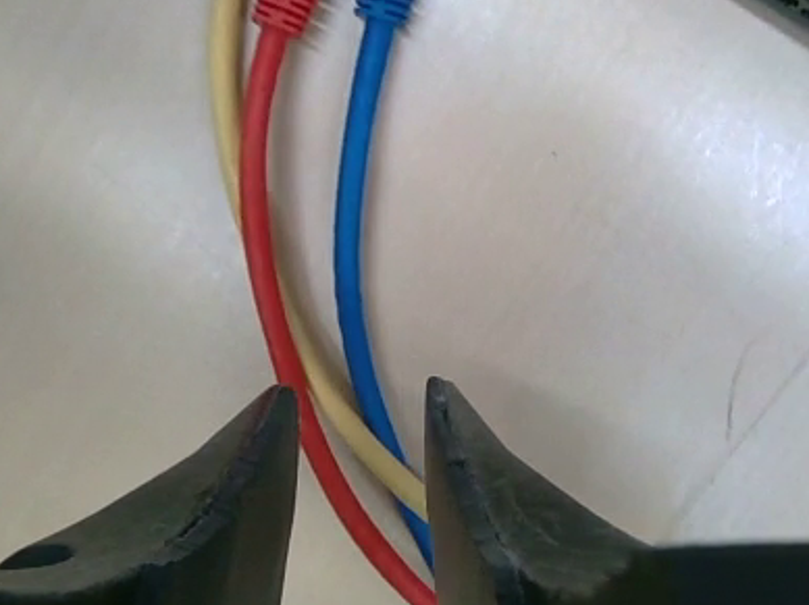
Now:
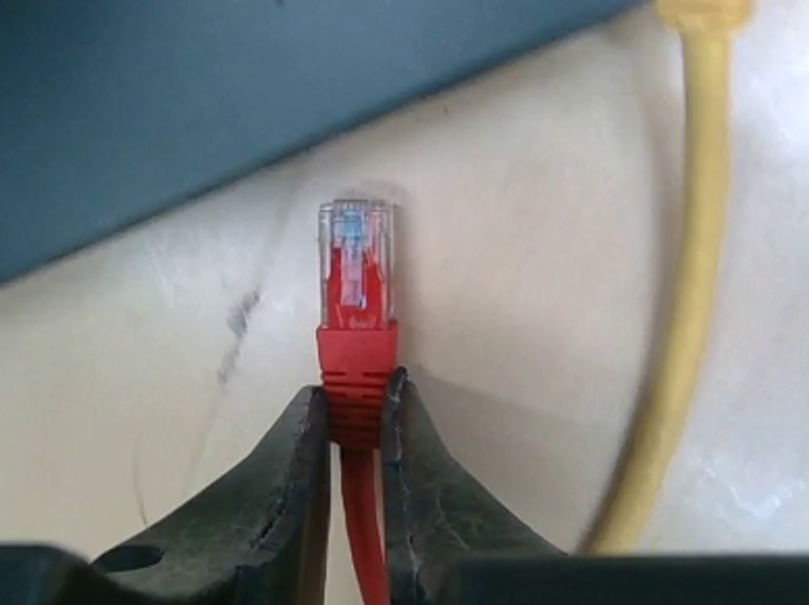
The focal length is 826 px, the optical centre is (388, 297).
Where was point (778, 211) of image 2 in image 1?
out of view
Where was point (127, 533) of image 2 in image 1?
[710, 425]
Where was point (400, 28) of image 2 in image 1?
out of view
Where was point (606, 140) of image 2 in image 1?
out of view
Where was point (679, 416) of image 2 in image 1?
out of view
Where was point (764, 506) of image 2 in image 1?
out of view
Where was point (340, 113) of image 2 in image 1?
out of view
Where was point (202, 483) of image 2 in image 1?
[798, 387]
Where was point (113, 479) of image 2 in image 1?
[714, 375]
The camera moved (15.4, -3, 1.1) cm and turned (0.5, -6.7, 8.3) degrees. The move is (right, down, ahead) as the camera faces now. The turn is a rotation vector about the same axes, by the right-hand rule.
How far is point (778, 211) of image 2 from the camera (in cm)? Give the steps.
Match in image 1: out of view, so can't triangulate
Estimated depth ≈ 13.4 cm
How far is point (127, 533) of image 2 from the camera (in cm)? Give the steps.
Match in image 1: (710, 425)
Lens distortion: small
Without the rotation = (710, 425) rotated by (-0.5, 6.7, -8.3) degrees = (844, 382)
Parallax in x = 844 − 127 = 717 px
Pixels from centre = 844 − 388 = 456 px
Depth = (focal length × move right − pixels from centre × move ahead) / parallax = (826 × 15.4 − 456 × 1.1) / 717 = (12720.4 − 501.6) / 717 = 12218.8 / 717 = 17.0 cm
